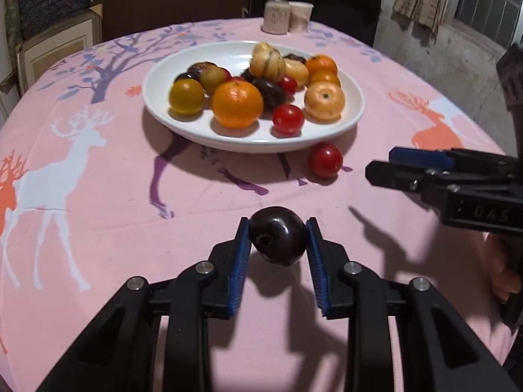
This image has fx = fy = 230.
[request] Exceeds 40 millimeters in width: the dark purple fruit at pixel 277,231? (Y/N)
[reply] N
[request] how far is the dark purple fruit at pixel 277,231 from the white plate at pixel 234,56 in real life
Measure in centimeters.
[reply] 30.6
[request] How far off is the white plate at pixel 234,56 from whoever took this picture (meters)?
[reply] 0.323
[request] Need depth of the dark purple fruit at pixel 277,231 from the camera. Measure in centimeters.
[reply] 10.6
